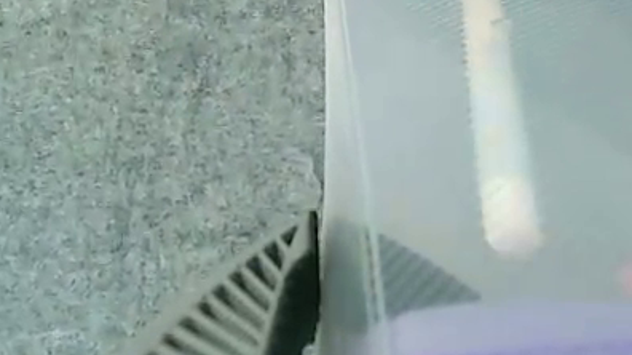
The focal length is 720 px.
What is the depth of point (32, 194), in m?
0.252
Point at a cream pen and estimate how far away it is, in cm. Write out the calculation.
Position in the image: (495, 103)
Opposite edges: (470, 103), (519, 96)
Apparent span = √((519 − 470)² + (103 − 96)²) = 49 px
Real span ≈ 1.7 cm
Distance = focal length × real span / apparent span = 720 × 1.7 / 49 = 25.0 cm
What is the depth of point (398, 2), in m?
0.244
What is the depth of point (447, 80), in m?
0.241
